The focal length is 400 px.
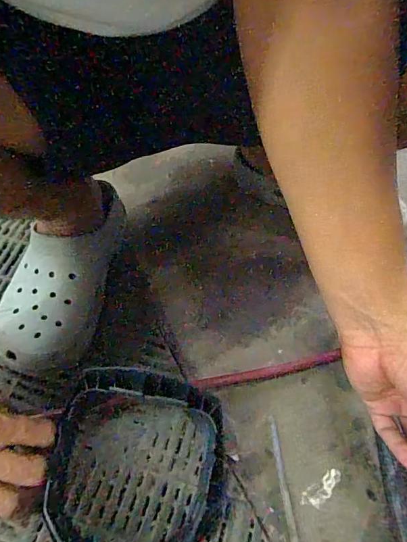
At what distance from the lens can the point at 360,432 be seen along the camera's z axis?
0.447 meters

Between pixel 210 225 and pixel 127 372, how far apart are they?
0.251m

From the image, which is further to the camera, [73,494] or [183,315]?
[183,315]

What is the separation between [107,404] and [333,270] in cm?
29.2

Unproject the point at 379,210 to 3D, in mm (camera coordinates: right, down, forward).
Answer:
(124, -43, 280)

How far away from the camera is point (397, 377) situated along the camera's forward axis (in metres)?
0.293

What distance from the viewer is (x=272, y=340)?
20.30 inches

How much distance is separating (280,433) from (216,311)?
17.1cm

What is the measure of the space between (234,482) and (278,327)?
193 mm

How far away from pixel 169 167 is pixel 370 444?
0.497 m

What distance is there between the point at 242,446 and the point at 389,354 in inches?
8.58

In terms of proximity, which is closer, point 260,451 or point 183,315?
point 260,451

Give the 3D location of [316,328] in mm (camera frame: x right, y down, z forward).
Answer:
(147, 74, 519)

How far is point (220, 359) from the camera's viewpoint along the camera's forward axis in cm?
50.4

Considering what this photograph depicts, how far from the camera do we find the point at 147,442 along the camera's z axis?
435 millimetres

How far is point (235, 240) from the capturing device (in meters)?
0.599

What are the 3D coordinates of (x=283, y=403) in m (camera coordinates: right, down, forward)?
(0.093, 0.152, 0.466)

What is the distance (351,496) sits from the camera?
0.416m

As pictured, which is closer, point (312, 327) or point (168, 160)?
point (312, 327)

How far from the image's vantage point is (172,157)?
0.677 m

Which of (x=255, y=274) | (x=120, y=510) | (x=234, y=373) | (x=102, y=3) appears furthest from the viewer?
(x=255, y=274)

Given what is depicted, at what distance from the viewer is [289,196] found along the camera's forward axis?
0.296 meters

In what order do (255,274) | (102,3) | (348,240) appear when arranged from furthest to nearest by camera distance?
(255,274)
(348,240)
(102,3)
